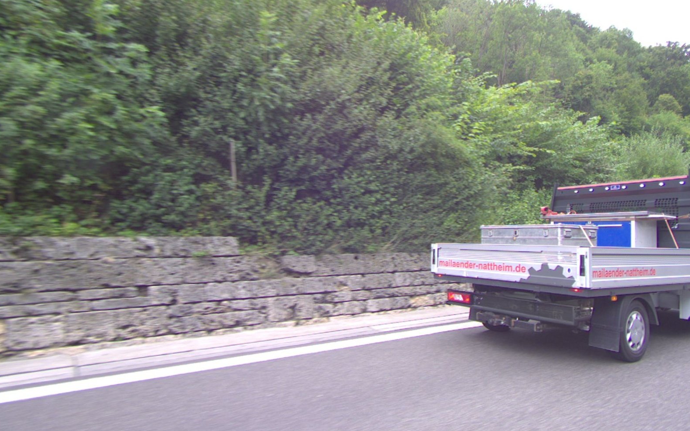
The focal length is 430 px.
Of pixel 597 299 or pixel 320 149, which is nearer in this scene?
pixel 597 299

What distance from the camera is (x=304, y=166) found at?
7531 millimetres

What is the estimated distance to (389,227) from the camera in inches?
334

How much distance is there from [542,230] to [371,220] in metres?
3.31

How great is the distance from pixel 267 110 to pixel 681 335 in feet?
22.6

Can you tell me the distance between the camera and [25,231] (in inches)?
202

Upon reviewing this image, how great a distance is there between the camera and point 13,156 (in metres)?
5.30

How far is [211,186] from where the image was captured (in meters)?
6.99

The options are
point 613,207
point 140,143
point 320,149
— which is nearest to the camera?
point 613,207

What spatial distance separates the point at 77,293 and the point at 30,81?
2.77 metres

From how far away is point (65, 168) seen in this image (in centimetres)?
557

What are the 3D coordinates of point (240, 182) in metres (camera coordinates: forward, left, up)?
(7.53, 1.84, 0.55)

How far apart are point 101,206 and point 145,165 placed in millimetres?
848

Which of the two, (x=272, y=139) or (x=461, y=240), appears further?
(x=272, y=139)

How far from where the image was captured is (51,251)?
17.0 ft

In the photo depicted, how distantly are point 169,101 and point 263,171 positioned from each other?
1.81m

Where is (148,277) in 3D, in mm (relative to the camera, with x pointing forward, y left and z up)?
(5736, 2678, -805)

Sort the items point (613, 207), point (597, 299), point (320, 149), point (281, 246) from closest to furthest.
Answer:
point (613, 207) → point (597, 299) → point (281, 246) → point (320, 149)

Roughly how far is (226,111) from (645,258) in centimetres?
625

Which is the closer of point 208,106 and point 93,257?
point 93,257

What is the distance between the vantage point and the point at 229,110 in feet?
23.1

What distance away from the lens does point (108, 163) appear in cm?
613

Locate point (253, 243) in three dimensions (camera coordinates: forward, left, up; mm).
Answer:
(6909, 1490, -437)
